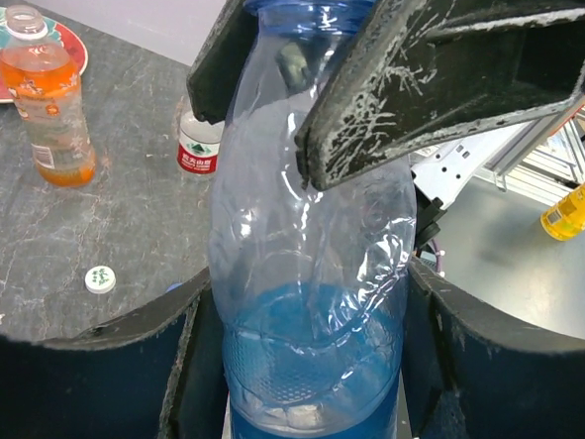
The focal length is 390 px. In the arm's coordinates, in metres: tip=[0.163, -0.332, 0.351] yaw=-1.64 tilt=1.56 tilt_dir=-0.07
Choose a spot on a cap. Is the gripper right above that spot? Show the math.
Cap: at (100, 278)
Going straight down, the gripper lands at: (318, 256)
Offset right in the picture ≈ -0.164 m
Offset up in the picture ≈ 0.132 m, ignoring height (the point only appears below the landing spot because of the viewpoint)
Picture right, in the arm's axes = (cos(yaw), sin(yaw)) = (cos(-1.64), sin(-1.64)) = (-0.069, -0.998)
Picture up, in the arm's axes = (-sin(yaw), cos(yaw)) = (0.998, -0.069)
Move = offset right * picture right + offset up * picture up = -0.164 * (-0.069, -0.998) + 0.132 * (0.998, -0.069) = (0.143, 0.155) m
Goal = tip + move = (0.163, -0.332) + (0.143, 0.155) = (0.306, -0.177) m
Distance to move = sqrt(0.143^2 + 0.155^2) = 0.211 m
Lined up (within 0.02 m)? 0.211 >= 0.02, so no
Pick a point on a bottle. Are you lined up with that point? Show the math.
Bottle: at (38, 70)
Going straight down, the gripper lands at: (318, 256)
Offset right in the picture ≈ -0.236 m
Offset up in the picture ≈ 0.249 m
Picture right, in the arm's axes = (cos(yaw), sin(yaw)) = (cos(-1.64), sin(-1.64)) = (-0.069, -0.998)
Picture up, in the arm's axes = (-sin(yaw), cos(yaw)) = (0.998, -0.069)
Move = offset right * picture right + offset up * picture up = -0.236 * (-0.069, -0.998) + 0.249 * (0.998, -0.069) = (0.265, 0.218) m
Goal = tip + move = (0.163, -0.332) + (0.265, 0.218) = (0.428, -0.114) m
Distance to move = sqrt(0.265^2 + 0.218^2) = 0.343 m
Lined up (within 0.02 m)? 0.343 >= 0.02, so no
